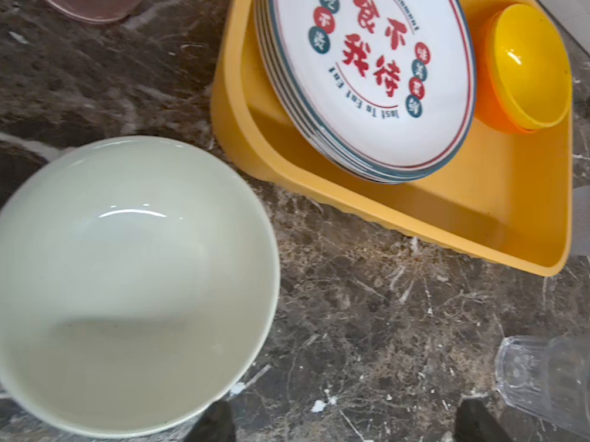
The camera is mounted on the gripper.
[request] The cream bowl located at column 128, row 275 stays where it is. Does the yellow bowl located at column 526, row 70 need to be moved left or right to reach it?
[reply] left
[request] Depth relative to the camera, the cream bowl located at column 128, row 275 vs the yellow bowl located at column 526, row 70: closer or farther?
[reply] closer
[request] is the cream bowl located at column 128, row 275 down or up from the yellow bowl located at column 526, row 70 in the frame
[reply] down
